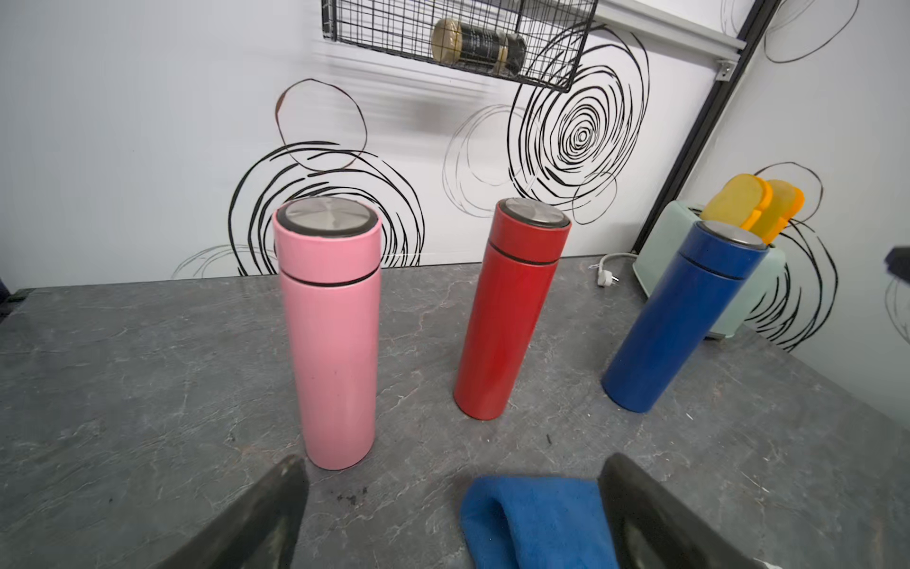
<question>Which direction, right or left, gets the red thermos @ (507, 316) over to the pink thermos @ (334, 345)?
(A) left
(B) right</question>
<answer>A</answer>
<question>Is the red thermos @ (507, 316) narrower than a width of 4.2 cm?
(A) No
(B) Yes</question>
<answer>A</answer>
